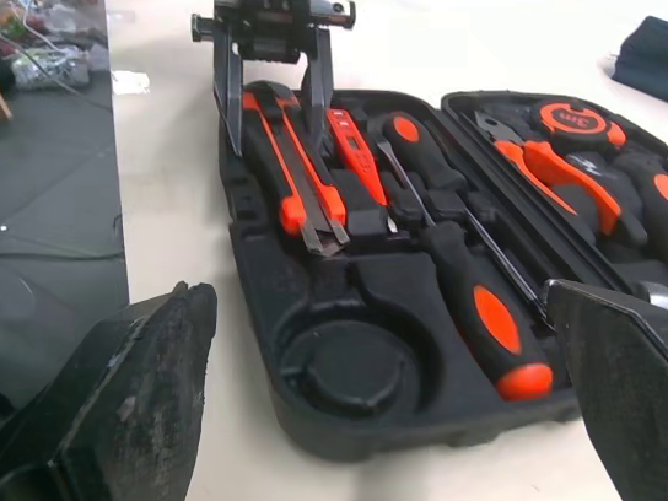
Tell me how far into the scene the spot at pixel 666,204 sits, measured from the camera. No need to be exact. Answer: It's about 26 cm away.
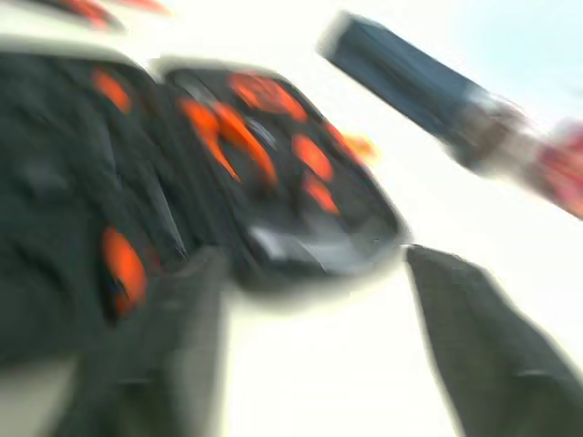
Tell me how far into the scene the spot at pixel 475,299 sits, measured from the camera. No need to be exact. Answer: It's about 7 cm away.
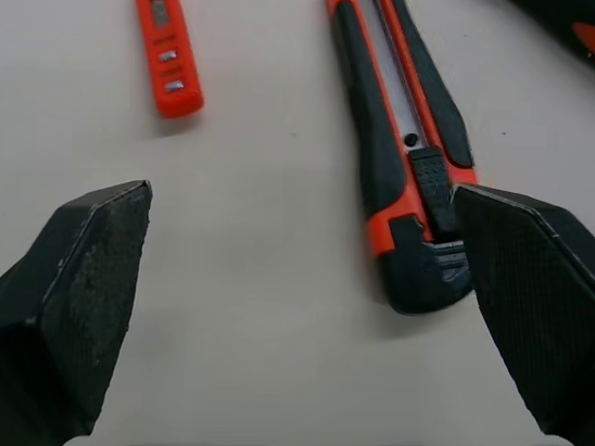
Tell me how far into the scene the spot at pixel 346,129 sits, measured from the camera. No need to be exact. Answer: It's about 17 cm away.
